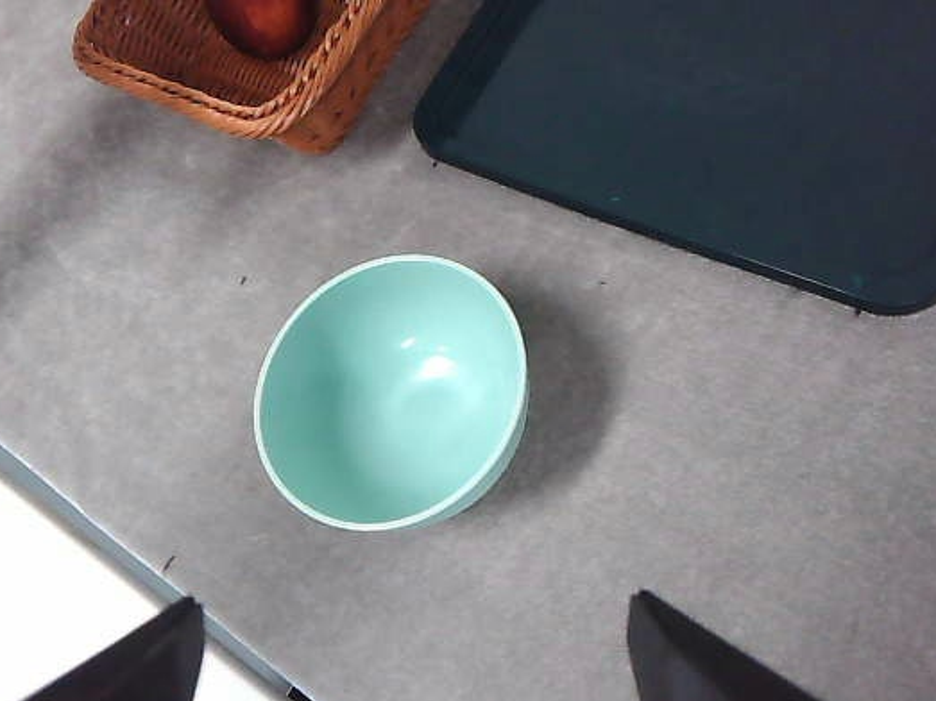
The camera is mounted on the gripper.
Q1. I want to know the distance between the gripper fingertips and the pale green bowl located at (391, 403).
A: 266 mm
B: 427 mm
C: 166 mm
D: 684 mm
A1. A

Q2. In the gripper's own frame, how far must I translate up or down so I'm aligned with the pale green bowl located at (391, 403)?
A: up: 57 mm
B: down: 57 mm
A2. B

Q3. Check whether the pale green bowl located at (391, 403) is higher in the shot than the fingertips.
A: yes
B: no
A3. A

